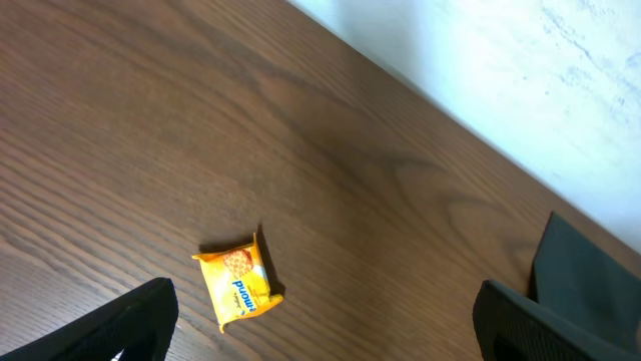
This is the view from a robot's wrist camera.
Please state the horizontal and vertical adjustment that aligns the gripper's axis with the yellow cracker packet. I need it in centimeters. 7 centimetres left and 15 centimetres down.
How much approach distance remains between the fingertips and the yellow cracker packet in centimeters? 15 centimetres.
